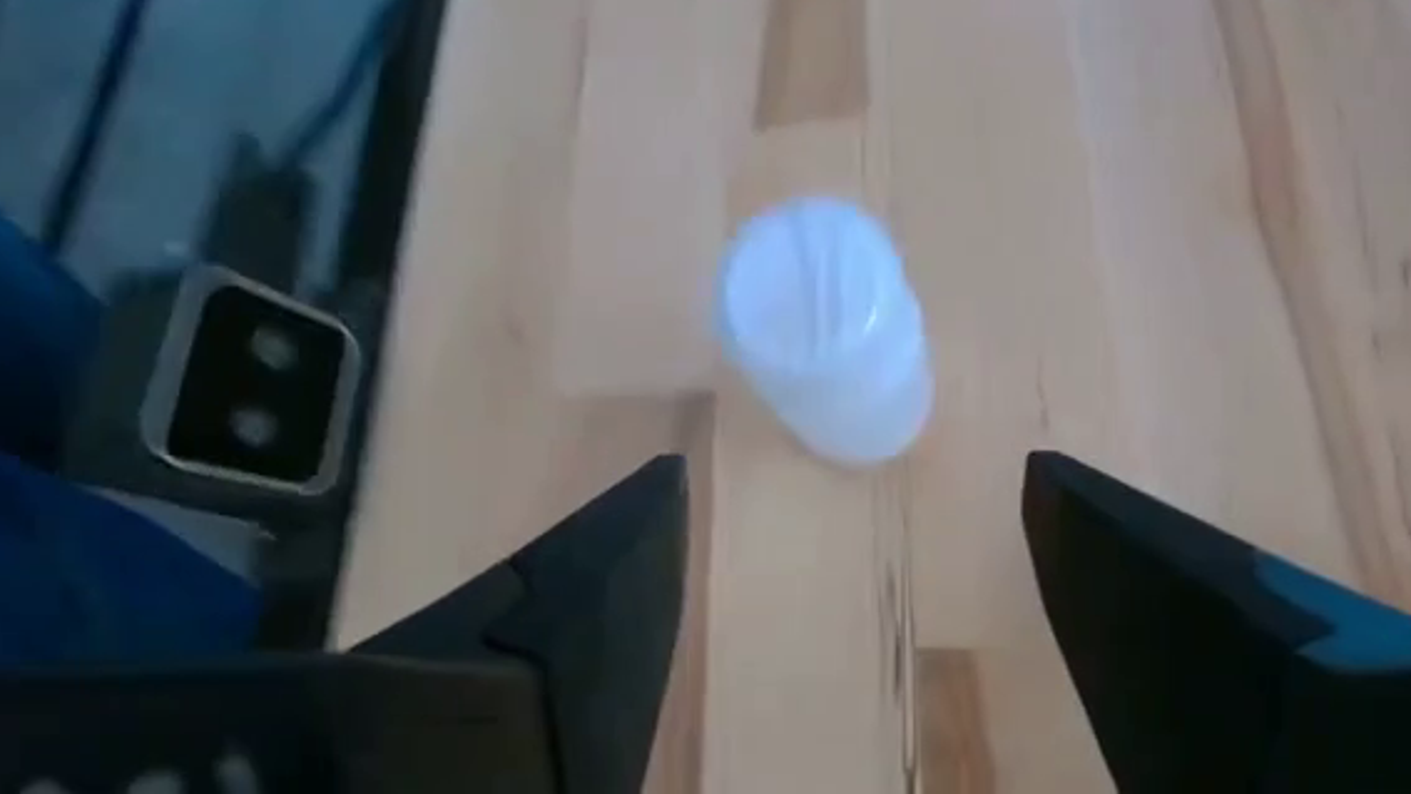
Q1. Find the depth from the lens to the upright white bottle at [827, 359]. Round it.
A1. It's about 0.12 m away.

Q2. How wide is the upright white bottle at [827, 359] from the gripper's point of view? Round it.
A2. About 0.03 m, judging by the image.

